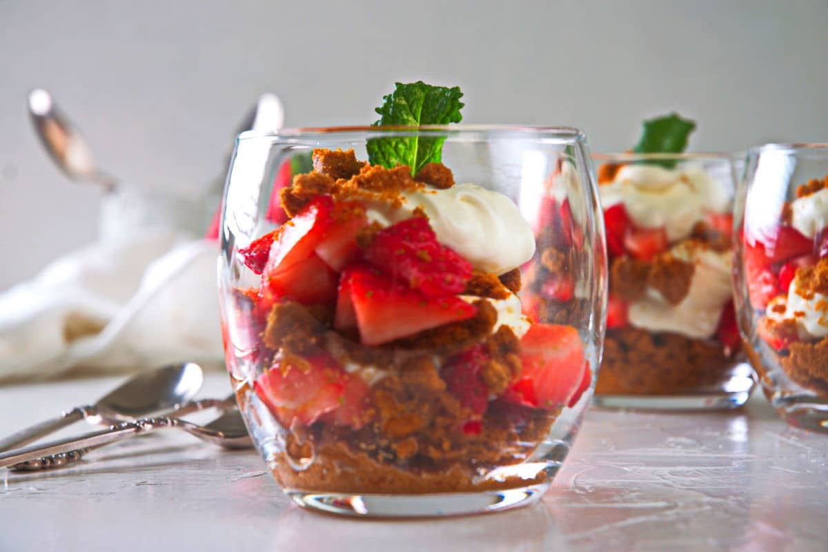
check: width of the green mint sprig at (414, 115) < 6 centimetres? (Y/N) Y
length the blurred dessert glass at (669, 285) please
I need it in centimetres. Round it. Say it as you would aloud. nine centimetres
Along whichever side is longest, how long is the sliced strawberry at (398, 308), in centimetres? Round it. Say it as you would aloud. three centimetres
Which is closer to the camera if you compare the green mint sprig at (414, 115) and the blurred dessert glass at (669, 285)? the green mint sprig
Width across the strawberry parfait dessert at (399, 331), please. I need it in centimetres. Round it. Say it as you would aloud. nine centimetres
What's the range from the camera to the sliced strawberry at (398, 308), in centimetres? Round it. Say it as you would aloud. thirty-three centimetres
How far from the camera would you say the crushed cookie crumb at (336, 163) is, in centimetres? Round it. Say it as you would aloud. thirty-five centimetres
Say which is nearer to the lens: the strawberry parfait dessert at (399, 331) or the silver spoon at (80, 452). the strawberry parfait dessert
